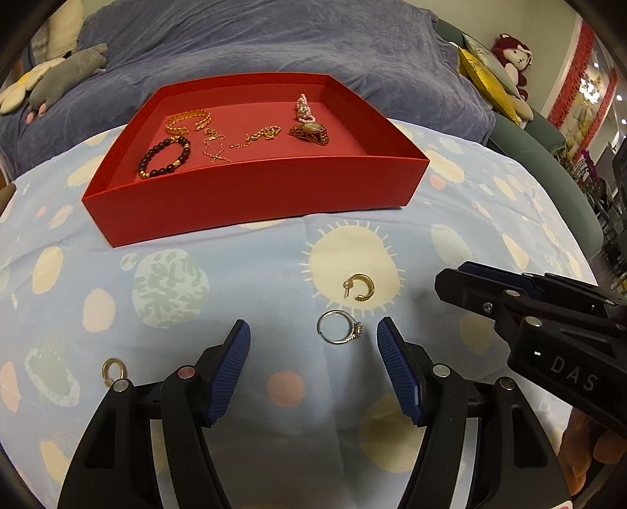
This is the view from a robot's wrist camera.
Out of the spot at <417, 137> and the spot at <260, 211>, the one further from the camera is the spot at <417, 137>.
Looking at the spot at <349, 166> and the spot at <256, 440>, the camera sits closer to the spot at <256, 440>.
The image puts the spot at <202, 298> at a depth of 12.8 cm.
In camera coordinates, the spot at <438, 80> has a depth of 73.8 cm.
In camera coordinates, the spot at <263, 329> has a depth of 12.6 cm.
